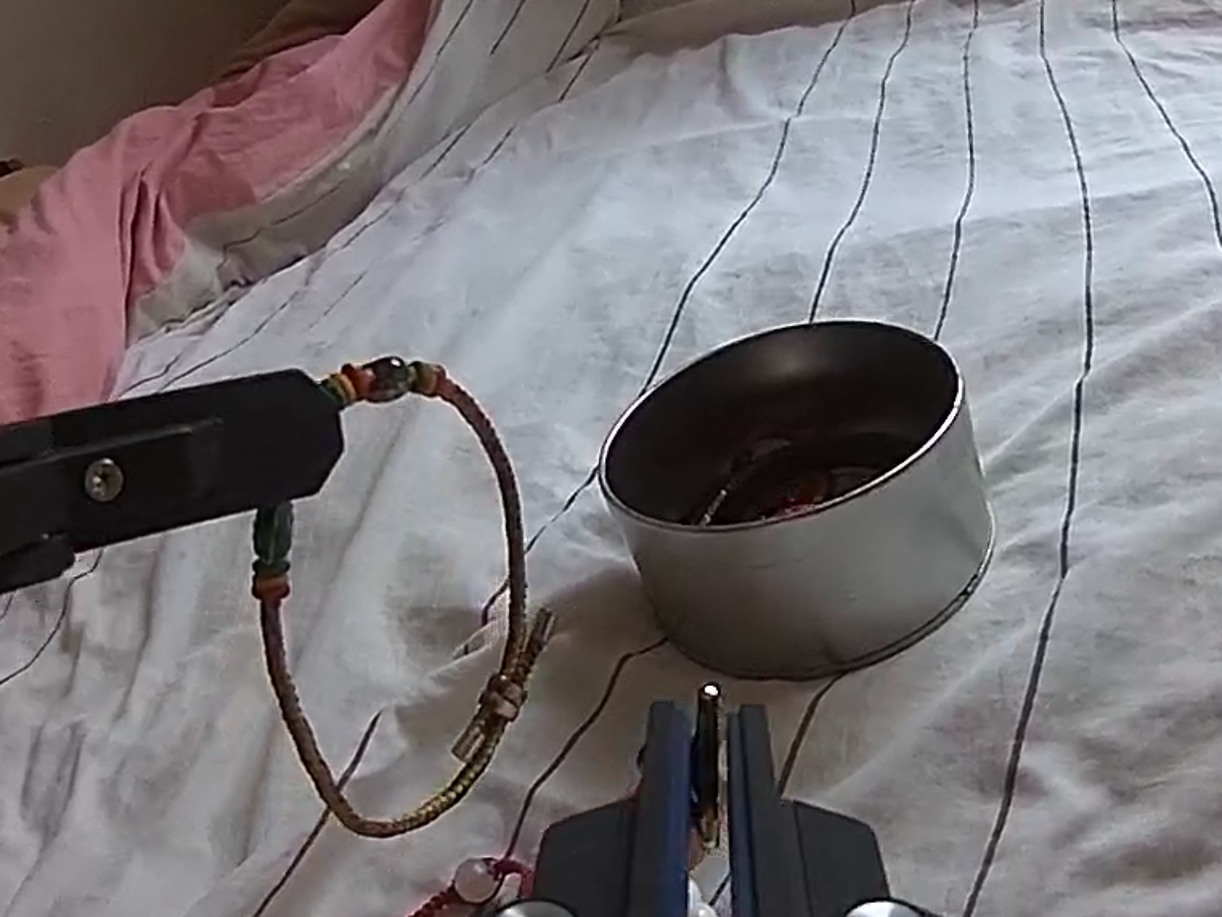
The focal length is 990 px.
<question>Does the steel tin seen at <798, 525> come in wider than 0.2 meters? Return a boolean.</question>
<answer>false</answer>
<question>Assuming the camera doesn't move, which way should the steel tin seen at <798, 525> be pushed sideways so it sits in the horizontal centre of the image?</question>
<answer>left</answer>
